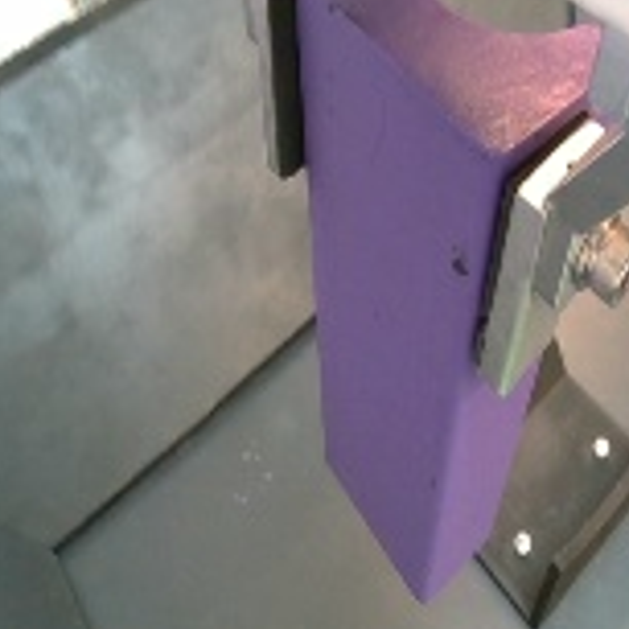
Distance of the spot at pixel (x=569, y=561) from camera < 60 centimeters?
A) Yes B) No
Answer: A)
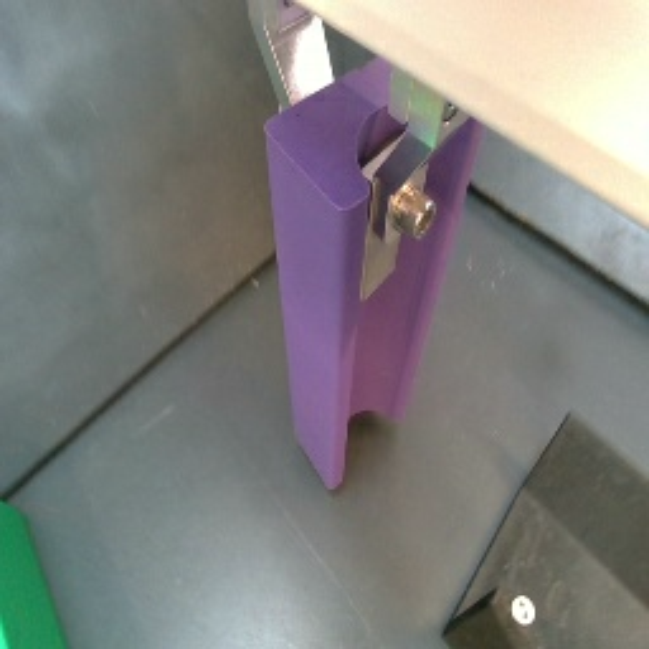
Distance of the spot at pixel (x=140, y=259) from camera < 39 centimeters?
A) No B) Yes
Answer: B)
